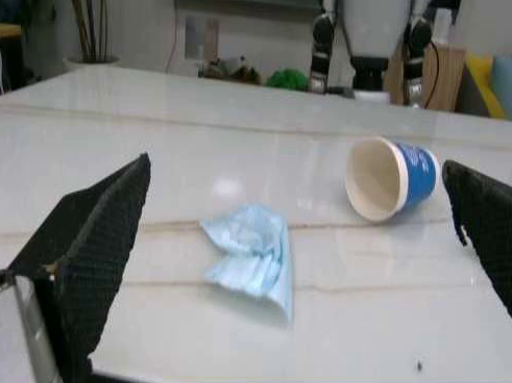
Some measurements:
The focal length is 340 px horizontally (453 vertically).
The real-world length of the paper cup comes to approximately 115 mm.
